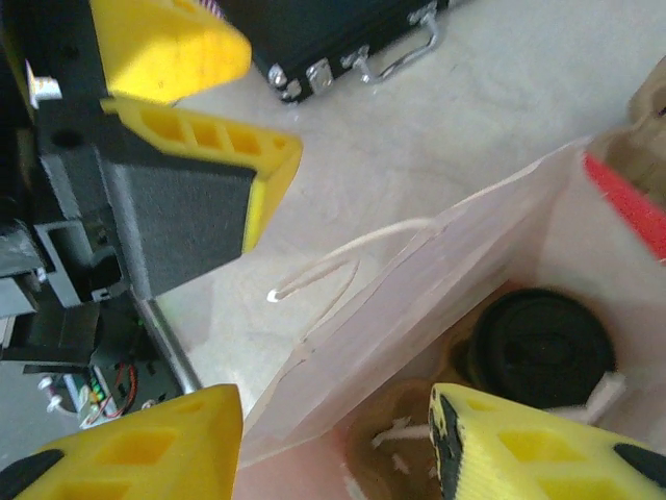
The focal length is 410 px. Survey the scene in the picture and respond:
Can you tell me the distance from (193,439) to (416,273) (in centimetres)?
13.5

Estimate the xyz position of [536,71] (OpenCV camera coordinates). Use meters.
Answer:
(0.235, -0.203, 0.458)

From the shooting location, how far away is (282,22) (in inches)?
18.71

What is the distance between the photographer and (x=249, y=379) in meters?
0.425

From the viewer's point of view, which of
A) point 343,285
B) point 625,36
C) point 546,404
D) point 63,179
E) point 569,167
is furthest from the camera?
point 625,36

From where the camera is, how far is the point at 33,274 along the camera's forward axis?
0.113 metres

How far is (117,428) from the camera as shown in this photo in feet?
0.231

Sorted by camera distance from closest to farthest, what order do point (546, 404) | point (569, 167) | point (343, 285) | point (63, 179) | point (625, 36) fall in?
point (63, 179) < point (569, 167) < point (546, 404) < point (343, 285) < point (625, 36)

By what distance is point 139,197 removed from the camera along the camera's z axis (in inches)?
3.72

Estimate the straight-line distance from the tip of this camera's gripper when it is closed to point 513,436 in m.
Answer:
0.038

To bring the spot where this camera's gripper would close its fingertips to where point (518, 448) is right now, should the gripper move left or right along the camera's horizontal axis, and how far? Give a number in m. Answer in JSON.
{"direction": "right", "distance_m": 0.032}

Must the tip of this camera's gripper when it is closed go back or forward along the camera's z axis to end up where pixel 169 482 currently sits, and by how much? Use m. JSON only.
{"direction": "back", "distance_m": 0.036}

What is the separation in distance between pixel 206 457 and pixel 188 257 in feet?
0.210

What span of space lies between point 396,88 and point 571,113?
0.193 meters

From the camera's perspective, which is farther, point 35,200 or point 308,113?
point 308,113

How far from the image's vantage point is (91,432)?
0.069m

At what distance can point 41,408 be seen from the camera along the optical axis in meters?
0.476

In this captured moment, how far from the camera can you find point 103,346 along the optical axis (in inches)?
16.05

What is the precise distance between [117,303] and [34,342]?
0.116 m

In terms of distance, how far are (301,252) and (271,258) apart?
35mm

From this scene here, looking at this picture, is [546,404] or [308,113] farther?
[308,113]

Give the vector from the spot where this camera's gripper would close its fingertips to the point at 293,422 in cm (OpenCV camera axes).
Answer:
(-1.8, 4.9, 10.9)

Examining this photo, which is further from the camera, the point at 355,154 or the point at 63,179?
the point at 355,154

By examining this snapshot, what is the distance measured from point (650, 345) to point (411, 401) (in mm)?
187

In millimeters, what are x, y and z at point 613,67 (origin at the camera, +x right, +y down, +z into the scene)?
(309, -200, 439)

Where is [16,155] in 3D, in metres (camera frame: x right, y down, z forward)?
(-0.078, -0.024, 0.102)

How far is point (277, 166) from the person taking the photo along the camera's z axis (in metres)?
0.119
